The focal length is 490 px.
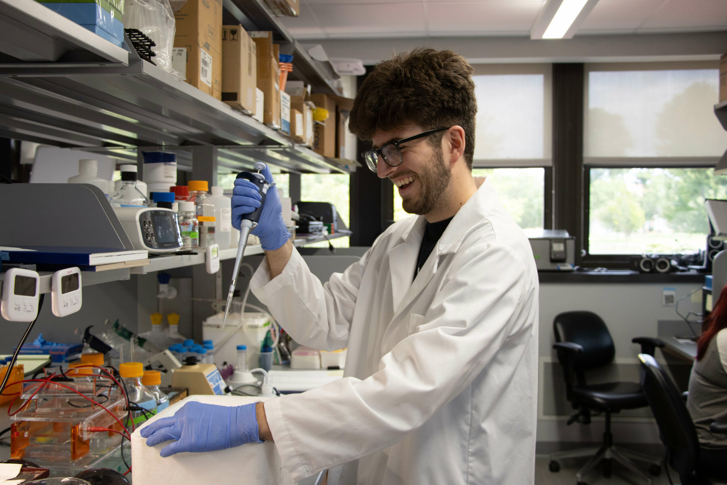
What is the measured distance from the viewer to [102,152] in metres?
2.00

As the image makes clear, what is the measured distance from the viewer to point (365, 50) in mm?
3914

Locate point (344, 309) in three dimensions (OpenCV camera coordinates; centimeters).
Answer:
(-6, 20, 147)

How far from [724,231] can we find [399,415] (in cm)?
314

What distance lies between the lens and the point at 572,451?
3.08 m

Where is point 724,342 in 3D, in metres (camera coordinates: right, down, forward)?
(1.49, 0.41, 2.03)

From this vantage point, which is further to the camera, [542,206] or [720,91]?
[542,206]

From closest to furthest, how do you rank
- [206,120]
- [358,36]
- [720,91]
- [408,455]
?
[408,455] → [206,120] → [720,91] → [358,36]

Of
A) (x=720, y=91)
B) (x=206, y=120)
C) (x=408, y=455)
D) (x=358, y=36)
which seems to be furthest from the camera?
(x=358, y=36)

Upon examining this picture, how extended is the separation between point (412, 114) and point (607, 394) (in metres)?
2.47

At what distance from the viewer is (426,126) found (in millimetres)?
1169

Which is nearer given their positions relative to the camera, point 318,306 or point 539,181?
point 318,306

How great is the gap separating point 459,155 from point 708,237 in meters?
3.23

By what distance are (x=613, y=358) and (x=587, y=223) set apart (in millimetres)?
1191

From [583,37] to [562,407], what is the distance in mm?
2767

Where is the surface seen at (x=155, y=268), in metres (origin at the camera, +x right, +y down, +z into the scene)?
(-0.42, 0.05, 0.98)

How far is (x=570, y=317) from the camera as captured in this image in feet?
10.7

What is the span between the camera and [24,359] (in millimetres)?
1502

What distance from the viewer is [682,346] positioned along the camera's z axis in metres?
2.94

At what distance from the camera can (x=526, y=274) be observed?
102 centimetres

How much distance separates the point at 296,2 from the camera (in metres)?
1.85

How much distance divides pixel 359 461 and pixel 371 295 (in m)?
0.44
